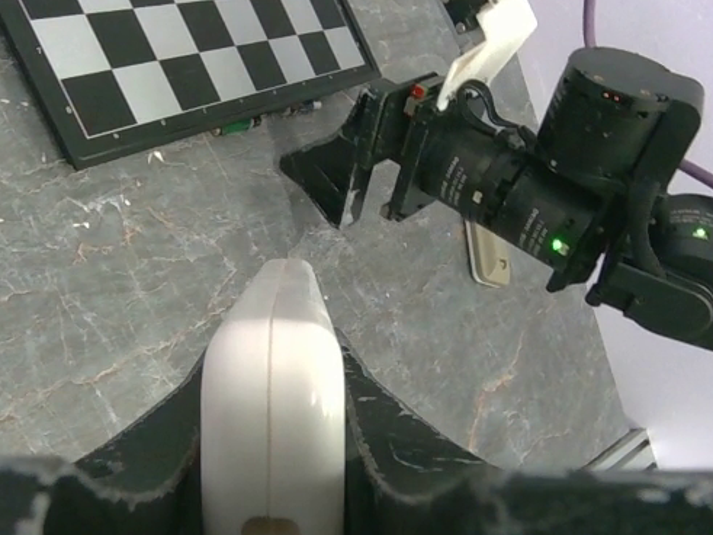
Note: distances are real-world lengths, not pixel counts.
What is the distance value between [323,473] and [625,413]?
0.817 m

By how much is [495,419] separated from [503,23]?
0.364 meters

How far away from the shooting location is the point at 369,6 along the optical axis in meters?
0.615

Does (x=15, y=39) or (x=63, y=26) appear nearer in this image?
(x=15, y=39)

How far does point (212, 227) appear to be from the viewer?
0.406 m

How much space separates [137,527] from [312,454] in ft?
0.076

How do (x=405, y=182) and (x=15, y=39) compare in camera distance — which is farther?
(x=405, y=182)

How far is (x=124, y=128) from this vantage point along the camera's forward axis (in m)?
0.350

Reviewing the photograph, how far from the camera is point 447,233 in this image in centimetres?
61.2

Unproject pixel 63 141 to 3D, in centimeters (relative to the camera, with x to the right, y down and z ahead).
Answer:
(-15.8, -6.8, 32.2)

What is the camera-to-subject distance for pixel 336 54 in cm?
51.9

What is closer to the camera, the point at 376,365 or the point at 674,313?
the point at 674,313

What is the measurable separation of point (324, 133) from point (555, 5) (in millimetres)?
498

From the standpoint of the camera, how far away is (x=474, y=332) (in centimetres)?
60.2

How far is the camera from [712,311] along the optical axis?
13.46 inches

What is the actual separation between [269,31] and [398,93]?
15.7 centimetres

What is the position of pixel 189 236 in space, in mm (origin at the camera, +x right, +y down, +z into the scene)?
(-107, -20, 390)

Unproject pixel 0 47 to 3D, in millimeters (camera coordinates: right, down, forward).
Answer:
(-198, -123, 327)

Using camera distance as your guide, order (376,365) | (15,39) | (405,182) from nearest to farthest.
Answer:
(15,39), (405,182), (376,365)

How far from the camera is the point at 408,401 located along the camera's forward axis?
0.508 m

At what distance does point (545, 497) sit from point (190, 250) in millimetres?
373

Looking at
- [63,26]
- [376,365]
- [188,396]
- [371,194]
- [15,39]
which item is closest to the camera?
[188,396]

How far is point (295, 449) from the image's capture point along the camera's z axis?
72 mm
